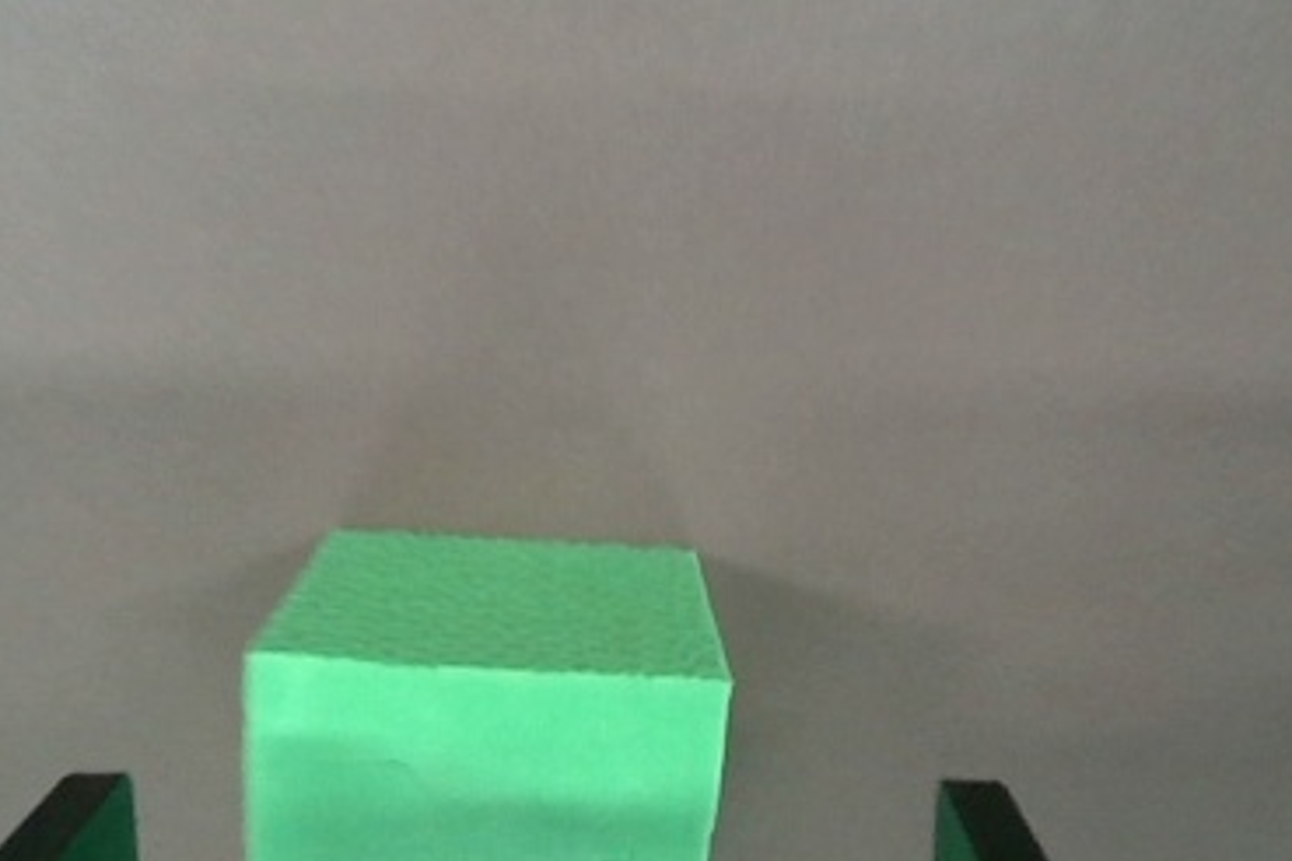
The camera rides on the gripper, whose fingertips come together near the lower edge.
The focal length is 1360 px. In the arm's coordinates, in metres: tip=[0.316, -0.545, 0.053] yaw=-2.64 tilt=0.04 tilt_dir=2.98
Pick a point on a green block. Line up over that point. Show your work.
Green block: pixel (481, 715)
Going straight down, the gripper lands at: (535, 846)
Offset right in the image ~ -0.006 m
Offset up in the image ~ 0.017 m
Image right, in the arm's axes = (cos(yaw), sin(yaw)) = (cos(-2.64), sin(-2.64)) = (-0.877, -0.481)
Image up, in the arm's axes = (-sin(yaw), cos(yaw)) = (0.481, -0.877)
Move = offset right * image right + offset up * image up = -0.006 * (-0.877, -0.481) + 0.017 * (0.481, -0.877) = (0.013, -0.012) m
Goal = tip + move = (0.316, -0.545) + (0.013, -0.012) = (0.329, -0.557) m
Length of the move = sqrt(0.013**2 + (-0.012)**2) = 0.018 m
Already lined up (within 0.02 m)? 0.018 < 0.02, so yes
